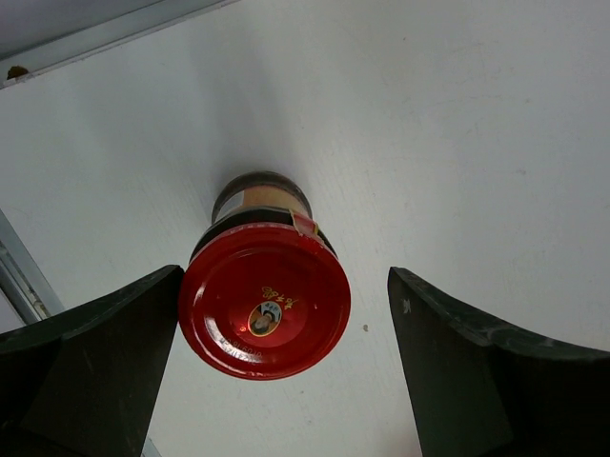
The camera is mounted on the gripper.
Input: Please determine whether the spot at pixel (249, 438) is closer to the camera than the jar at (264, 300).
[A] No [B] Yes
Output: A
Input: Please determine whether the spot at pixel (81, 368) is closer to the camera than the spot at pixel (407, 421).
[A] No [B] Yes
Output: B
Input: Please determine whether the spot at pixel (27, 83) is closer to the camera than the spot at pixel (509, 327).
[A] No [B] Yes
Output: A
